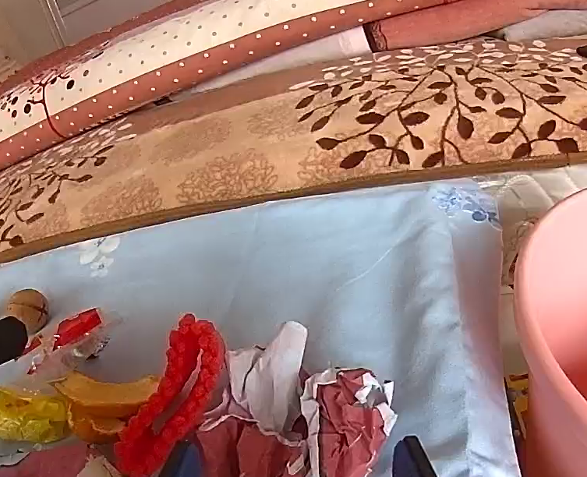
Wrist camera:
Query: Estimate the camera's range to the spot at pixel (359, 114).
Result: 18.5 inches.
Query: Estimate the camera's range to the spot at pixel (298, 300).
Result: 11.0 inches.
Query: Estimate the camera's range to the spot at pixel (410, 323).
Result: 9.2 inches.
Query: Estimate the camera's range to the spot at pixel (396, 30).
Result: 23.9 inches.
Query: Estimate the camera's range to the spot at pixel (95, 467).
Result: 7.4 inches.
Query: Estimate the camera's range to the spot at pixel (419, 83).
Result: 19.4 inches.
